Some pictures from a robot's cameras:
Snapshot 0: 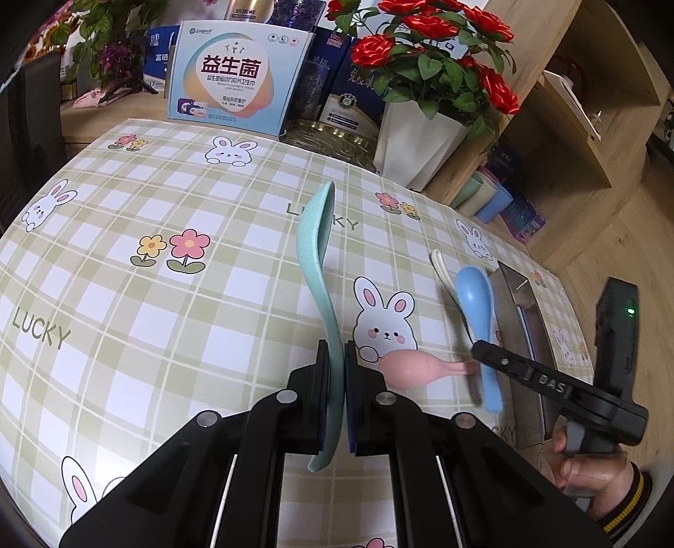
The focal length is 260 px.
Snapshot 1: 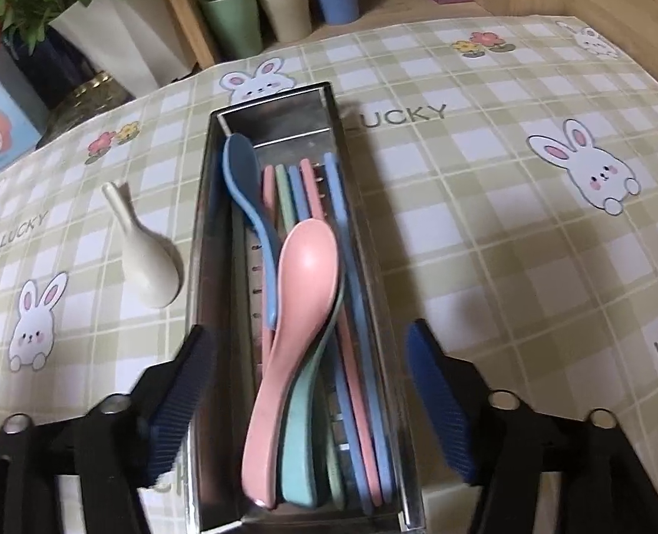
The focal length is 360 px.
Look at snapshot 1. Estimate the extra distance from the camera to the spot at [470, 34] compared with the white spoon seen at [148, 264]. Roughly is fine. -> 11 centimetres
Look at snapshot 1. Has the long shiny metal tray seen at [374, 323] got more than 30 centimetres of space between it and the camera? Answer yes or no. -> No
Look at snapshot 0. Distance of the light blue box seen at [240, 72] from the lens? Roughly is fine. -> 35 centimetres
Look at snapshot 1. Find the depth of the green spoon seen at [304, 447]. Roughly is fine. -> 15 centimetres
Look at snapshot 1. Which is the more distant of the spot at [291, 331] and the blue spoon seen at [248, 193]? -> The blue spoon seen at [248, 193]
